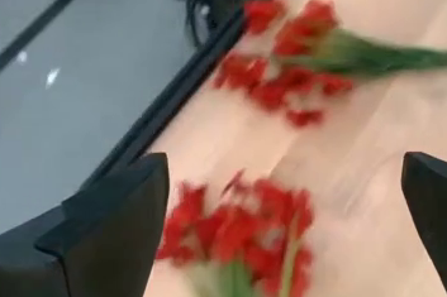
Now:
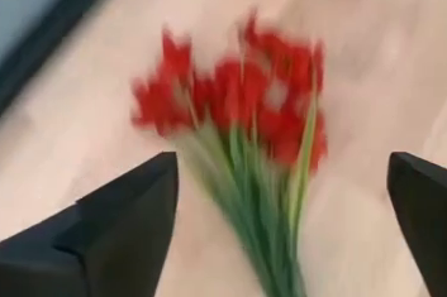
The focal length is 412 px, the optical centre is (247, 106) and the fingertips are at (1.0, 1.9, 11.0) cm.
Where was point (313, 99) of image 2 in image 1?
[297, 239]
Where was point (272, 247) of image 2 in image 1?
out of view
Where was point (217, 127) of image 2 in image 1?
[218, 260]
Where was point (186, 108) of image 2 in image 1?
[195, 243]
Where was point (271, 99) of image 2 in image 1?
[259, 239]
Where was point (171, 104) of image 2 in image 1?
[183, 240]
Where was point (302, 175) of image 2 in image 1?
out of view
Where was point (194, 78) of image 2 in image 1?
[203, 220]
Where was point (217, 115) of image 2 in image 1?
[217, 250]
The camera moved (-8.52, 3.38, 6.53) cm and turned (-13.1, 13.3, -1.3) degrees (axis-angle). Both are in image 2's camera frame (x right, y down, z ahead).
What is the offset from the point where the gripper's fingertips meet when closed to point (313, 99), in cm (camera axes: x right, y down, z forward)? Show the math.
In image 1: (297, 239)
Lens distortion: small
Without the rotation = (297, 239) rotated by (13.1, -13.3, 1.3) degrees = (199, 140)
Disparity in x = 199 − 313 = -114 px
Pixels from centre = 199 − 247 = -48 px
Depth = (focal length × move right − pixels from centre × move ahead) ÷ disparity = (412 × (-8.52) − (-48) × 6.53) ÷ (-114) = (-3510.24 − (-313.44)) ÷ (-114) = -3196.8 ÷ (-114) = 28.0 cm
Right of the camera = (x − centre x) × depth ÷ focal length = (313 − 247) × 28.0 ÷ 412 = 4.5 cm
Down from the camera = (y − centre y) × depth ÷ focal length = (99 − 106) × 28.0 ÷ 412 = -0.5 cm
From the fingertips = (right, down, depth) − fingertips = (4.5, -0.5, 28.0) − (1.0, 1.9, 11.0) = (3.5, -2.4, 17.0) cm
Is that point where the fingertips would close? no
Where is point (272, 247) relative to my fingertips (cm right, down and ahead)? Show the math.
In image 1: out of view, so can't triangulate
Estimated depth ≈ 26.1 cm
Right of the camera = (x − centre x) × depth ÷ focal length = (272 − 247) × 26.1 ÷ 412 = 1.6 cm
Down from the camera = (y − centre y) × depth ÷ focal length = (247 − 106) × 26.1 ÷ 412 = 8.9 cm
From the fingertips = (right, down, depth) − fingertips = (1.6, 8.9, 26.1) − (1.0, 1.9, 11.0) = (0.6, 7.0, 15.1) cm
Is that point where the fingertips would close? no
